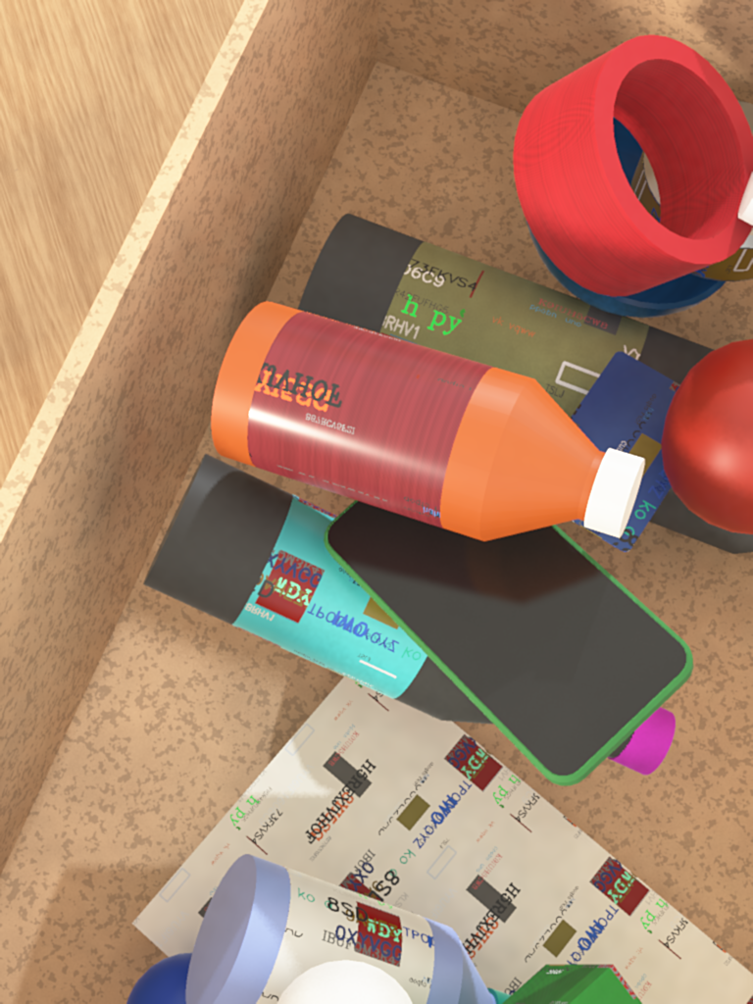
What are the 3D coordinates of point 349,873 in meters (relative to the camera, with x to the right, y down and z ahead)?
(-0.012, 0.169, 0.664)

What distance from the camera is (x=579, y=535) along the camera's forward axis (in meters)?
0.732

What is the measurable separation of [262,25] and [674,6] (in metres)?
0.211

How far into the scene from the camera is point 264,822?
669 millimetres

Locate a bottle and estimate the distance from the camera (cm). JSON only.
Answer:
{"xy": [411, 429], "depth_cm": 51.7}

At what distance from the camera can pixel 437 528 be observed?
570 mm

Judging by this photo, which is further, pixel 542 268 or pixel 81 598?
pixel 542 268

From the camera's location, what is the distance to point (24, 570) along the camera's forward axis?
1.767ft

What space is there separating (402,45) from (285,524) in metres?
0.326

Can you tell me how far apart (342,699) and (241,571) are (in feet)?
0.432

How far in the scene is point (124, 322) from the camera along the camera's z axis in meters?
0.542

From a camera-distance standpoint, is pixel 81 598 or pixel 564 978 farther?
pixel 81 598

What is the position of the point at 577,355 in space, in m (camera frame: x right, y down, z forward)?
(0.092, -0.067, 0.664)

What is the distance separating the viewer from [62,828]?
2.252 feet

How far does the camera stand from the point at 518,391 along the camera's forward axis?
51.9cm

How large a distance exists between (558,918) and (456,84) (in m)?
0.441

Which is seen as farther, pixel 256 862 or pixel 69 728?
pixel 69 728

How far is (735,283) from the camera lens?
2.534 feet
